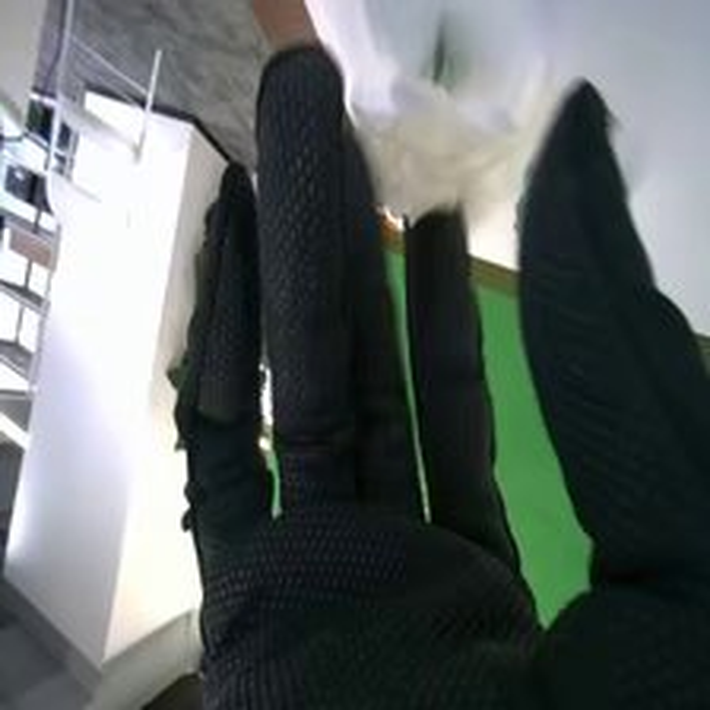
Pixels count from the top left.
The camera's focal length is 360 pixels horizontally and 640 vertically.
The depth of the point at [112, 175] exceeds that of the point at [118, 134] by 0.39 m.
In the comparison between the point at [96, 52] and the point at [23, 71], the closer to the camera is the point at [23, 71].
The actual distance between the point at [112, 175] and the point at [52, 670] is close to 2.14 m.
